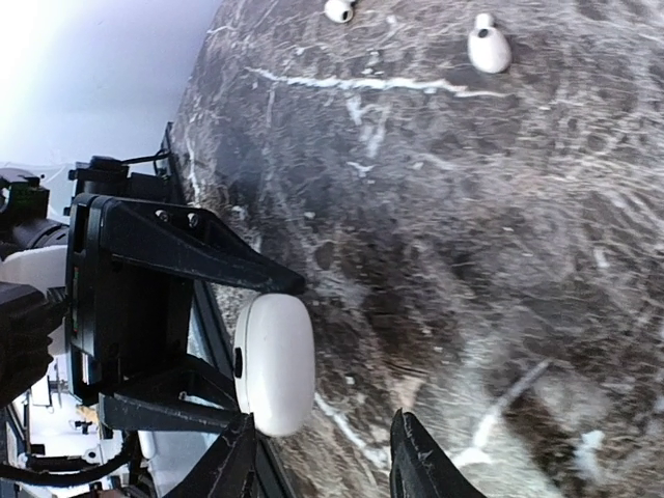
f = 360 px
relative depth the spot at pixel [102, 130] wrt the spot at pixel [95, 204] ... 42 cm.
